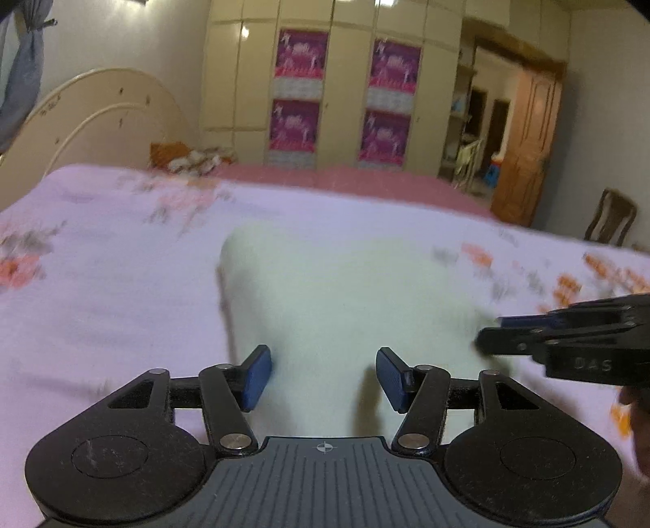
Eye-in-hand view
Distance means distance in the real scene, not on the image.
<question>Distance from the spot at pixel (184,278) to the spot at pixel (133,239)? No need to be exact. Don't use digits.</question>
<answer>ten centimetres</answer>
<question>How far does the camera sit from the spot at pixel (535,63)? No need to be exact. Don't use digits.</question>
<answer>two hundred four centimetres</answer>
<question>What's the distance to the spot at pixel (96,100) from the camera position? No need to be exact. Don't use digits.</question>
<answer>eighty-three centimetres</answer>
<question>For the spot at pixel (379,138) and the spot at pixel (194,277), how much farther from the camera is the first? No need to be exact. Don't use digits.</question>
<answer>two hundred five centimetres</answer>
<question>What depth does the camera see the spot at pixel (133,239) at? No need to be exact. Don't use digits.</question>
<answer>twenty-nine centimetres</answer>
<question>Quick check: how far is the spot at pixel (96,100) from the spot at pixel (194,277)? No need to be exact. Don't use digits.</question>
<answer>one hundred twenty-eight centimetres</answer>
<question>Work out how far the spot at pixel (324,131) is from the camera's viewpoint. No need to be exact. Don't use digits.</question>
<answer>two hundred twenty-five centimetres</answer>
<question>Give me the depth of the spot at pixel (184,278). No need to be exact. Don't use digits.</question>
<answer>twenty-five centimetres</answer>
